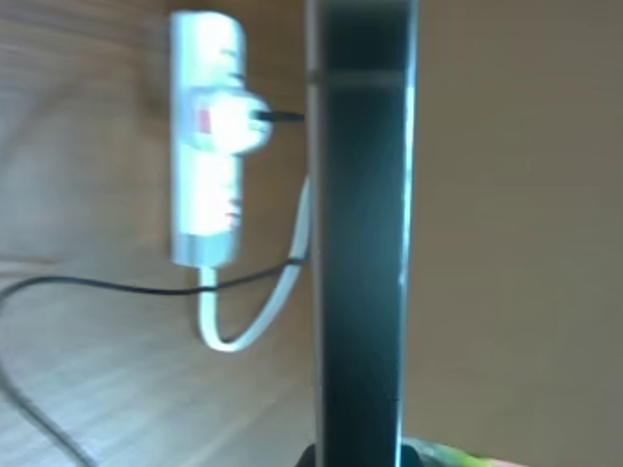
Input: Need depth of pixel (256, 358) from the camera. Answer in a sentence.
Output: Along the camera's viewing axis, pixel (256, 358) is 648 mm out.
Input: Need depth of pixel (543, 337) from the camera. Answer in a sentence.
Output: Along the camera's viewing axis, pixel (543, 337) is 788 mm out.
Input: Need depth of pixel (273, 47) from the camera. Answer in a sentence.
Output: Along the camera's viewing axis, pixel (273, 47) is 594 mm out.
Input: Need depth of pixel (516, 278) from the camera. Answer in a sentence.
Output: Along the camera's viewing axis, pixel (516, 278) is 789 mm out.
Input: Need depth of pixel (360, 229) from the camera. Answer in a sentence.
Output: Along the camera's viewing axis, pixel (360, 229) is 55 mm out.
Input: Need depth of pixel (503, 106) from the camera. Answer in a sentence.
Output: Along the camera's viewing axis, pixel (503, 106) is 755 mm out.
